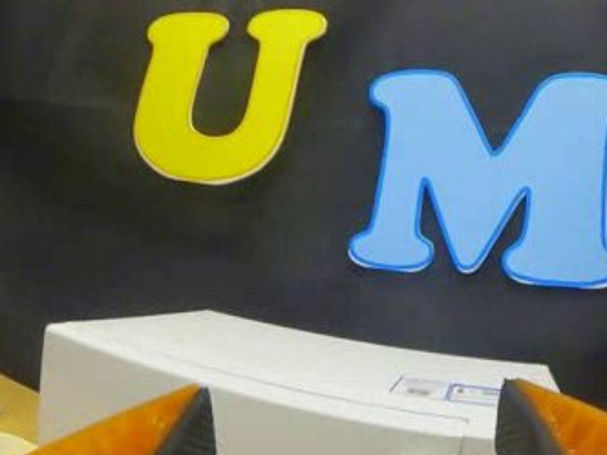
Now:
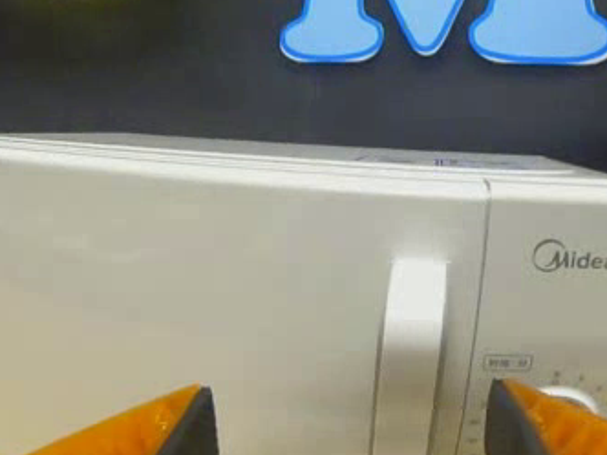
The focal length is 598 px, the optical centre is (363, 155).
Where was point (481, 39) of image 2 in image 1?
[512, 263]
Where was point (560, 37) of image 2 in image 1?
[577, 266]
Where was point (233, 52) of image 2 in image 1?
[308, 249]
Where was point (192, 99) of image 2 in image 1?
[272, 284]
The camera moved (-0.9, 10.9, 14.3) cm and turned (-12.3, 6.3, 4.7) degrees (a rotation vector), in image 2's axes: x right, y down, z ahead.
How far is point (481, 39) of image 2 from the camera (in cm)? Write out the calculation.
In image 1: (512, 263)
Lens distortion: too large to triangulate
Depth ≈ 55.2 cm
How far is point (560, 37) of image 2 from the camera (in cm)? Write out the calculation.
In image 1: (577, 266)
Lens distortion: too large to triangulate
Depth ≈ 53.6 cm
